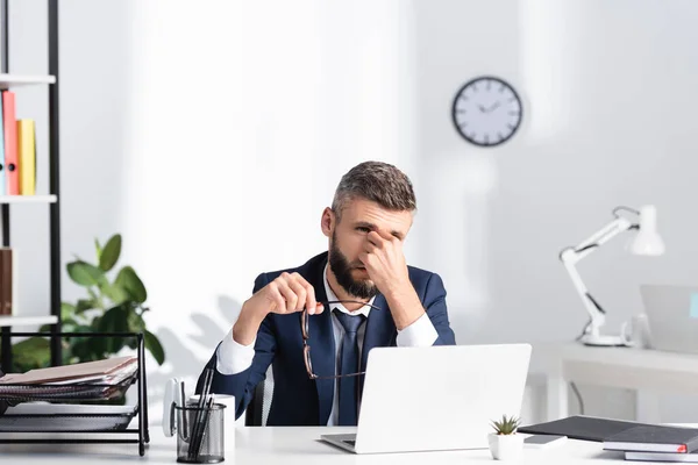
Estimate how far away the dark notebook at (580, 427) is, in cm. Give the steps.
Opposite edges: (517, 430), (643, 423)
Physical span ≈ 25.0 cm
Span in pixels = √((643 - 517)² + (430 - 423)²) = 126 px
Focal length ≈ 1070 px
Depth = focal length × physical span / span in pixels = 1070 × 25.0 / 126 = 212.3 cm
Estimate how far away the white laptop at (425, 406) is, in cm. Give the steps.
Opposite edges: (321, 439), (530, 347)
Physical span ≈ 39.9 cm
Span in pixels = √((530 - 321)² + (439 - 347)²) = 228 px
Depth = focal length × physical span / span in pixels = 1070 × 39.9 / 228 = 187.2 cm
